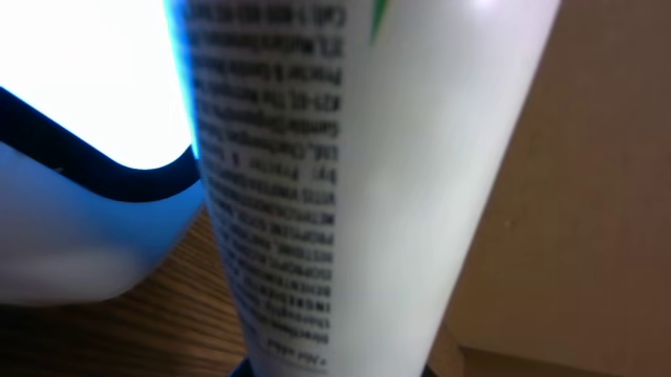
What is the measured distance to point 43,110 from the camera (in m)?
0.053

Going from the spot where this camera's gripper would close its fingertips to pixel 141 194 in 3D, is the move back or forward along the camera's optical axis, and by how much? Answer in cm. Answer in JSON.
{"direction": "back", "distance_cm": 2.9}

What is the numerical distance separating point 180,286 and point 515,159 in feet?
0.725

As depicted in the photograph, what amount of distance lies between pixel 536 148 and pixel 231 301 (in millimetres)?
208

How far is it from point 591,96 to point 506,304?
1.171 feet

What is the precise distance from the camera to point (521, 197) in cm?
26.6

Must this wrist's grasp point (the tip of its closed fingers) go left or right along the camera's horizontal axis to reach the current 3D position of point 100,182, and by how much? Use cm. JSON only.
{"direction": "left", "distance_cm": 4.1}

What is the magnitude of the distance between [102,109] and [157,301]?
0.100m

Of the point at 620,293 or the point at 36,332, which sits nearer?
the point at 36,332

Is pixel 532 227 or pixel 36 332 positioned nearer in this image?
pixel 36 332

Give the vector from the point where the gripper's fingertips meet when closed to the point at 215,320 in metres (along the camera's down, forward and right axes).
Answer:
(0.028, 0.063, -0.054)

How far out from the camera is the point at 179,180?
2.86 inches

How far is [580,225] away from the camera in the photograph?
276 millimetres

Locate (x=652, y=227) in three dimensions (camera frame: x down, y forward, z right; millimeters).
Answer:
(31, 253, 240)

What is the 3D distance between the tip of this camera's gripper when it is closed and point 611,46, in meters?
0.177

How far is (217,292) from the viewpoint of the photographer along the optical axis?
0.526ft

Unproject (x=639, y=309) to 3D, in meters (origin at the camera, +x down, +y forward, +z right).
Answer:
(0.130, 0.358, 0.326)

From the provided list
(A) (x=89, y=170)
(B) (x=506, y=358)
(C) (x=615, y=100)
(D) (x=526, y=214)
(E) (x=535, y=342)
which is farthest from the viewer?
(B) (x=506, y=358)

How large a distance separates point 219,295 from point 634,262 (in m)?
0.347

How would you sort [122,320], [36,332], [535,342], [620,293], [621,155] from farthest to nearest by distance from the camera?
[535,342], [620,293], [621,155], [122,320], [36,332]

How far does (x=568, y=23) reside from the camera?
0.155m

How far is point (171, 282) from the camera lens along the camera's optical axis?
140 mm

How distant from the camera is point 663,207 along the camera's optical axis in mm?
234

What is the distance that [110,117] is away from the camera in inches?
2.41

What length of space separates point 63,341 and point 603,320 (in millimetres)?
525

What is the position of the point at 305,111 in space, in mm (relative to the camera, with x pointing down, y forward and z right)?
(-8, 38, -3)

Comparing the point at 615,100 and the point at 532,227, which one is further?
the point at 532,227
